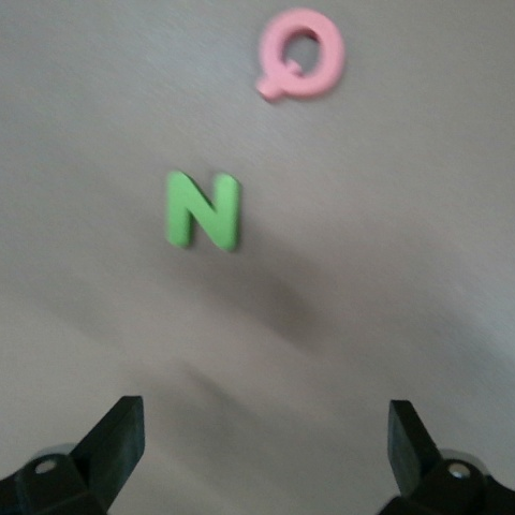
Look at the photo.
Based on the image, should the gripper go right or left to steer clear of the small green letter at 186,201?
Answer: right
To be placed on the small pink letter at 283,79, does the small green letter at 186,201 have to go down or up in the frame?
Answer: up
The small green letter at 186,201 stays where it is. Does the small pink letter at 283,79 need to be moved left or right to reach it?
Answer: left
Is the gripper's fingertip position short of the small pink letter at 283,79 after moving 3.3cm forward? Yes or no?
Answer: No
